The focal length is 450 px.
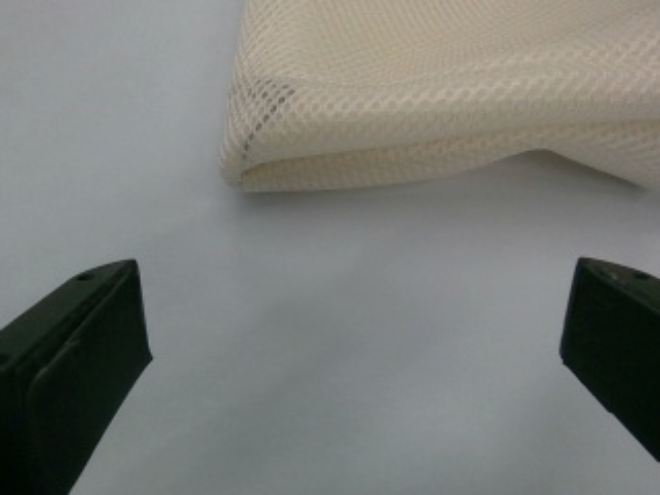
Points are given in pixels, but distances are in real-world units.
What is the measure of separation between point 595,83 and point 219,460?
180 millimetres

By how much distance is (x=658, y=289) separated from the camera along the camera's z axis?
7.9cm

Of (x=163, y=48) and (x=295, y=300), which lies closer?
(x=295, y=300)

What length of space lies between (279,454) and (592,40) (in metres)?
0.18

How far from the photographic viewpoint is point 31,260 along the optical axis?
0.17 metres

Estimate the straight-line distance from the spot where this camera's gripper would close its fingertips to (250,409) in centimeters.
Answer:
7.0

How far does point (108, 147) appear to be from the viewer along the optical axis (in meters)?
0.20

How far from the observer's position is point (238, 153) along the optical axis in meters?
0.17

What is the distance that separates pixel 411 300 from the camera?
7.01 inches

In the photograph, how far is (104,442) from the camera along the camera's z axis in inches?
5.70

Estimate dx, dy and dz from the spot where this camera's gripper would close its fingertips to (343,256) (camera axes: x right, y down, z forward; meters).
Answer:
(0.001, -0.004, 0.072)

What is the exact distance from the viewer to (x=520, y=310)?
0.18m

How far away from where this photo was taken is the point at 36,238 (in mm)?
178

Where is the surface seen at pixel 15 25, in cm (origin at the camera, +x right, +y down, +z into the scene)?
(-17.5, -12.4, 24.0)

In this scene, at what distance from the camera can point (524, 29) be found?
9.20 inches

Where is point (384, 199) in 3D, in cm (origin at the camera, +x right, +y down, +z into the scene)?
(2.4, -2.2, 20.0)

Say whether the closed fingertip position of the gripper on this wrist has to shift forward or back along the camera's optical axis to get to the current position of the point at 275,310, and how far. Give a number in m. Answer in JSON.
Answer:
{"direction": "forward", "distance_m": 0.058}

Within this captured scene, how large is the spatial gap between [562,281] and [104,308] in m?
0.17

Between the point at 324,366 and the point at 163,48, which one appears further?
the point at 163,48

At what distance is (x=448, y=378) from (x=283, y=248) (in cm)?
8.1

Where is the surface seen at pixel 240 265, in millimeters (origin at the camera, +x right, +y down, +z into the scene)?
(-36, 7, 180)

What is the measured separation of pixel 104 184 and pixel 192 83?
0.238ft

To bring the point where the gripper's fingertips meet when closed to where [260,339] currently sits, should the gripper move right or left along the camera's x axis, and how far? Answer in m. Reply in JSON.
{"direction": "left", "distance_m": 0.030}

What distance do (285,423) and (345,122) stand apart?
0.346 ft
